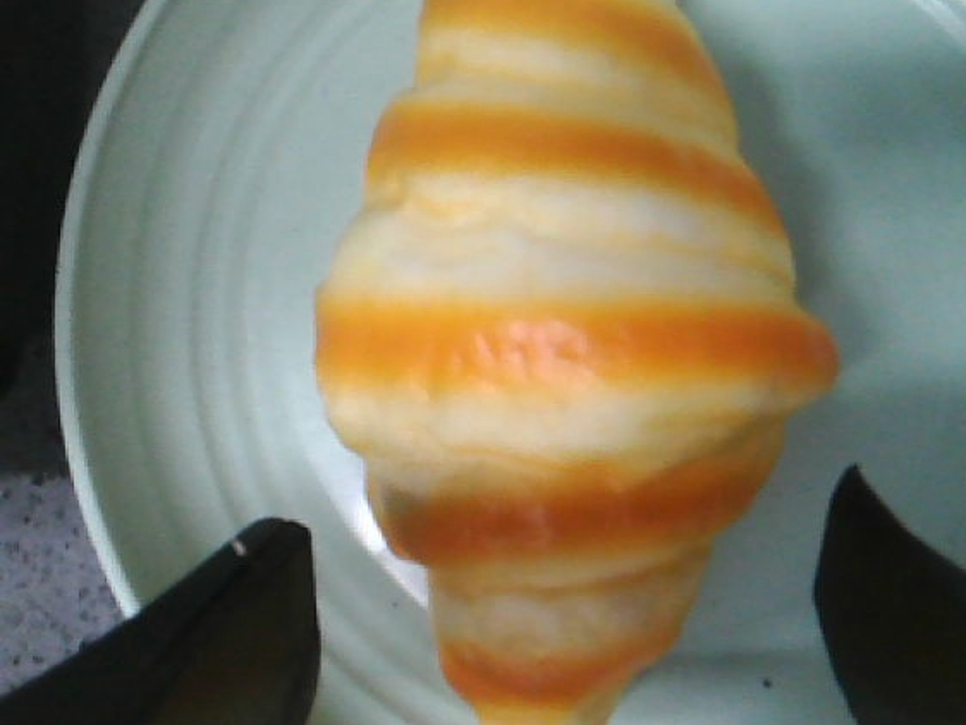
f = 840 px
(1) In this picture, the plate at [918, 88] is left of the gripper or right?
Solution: right
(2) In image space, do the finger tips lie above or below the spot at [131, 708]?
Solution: In the frame, the finger tips are above the spot at [131, 708].
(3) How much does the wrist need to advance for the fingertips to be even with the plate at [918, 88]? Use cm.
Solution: Roughly 6.4 cm ahead of the tips.
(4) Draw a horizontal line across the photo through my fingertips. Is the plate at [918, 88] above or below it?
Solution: In the photo, the plate at [918, 88] is above the fingertips.
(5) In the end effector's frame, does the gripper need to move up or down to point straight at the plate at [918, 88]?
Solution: Shift up.
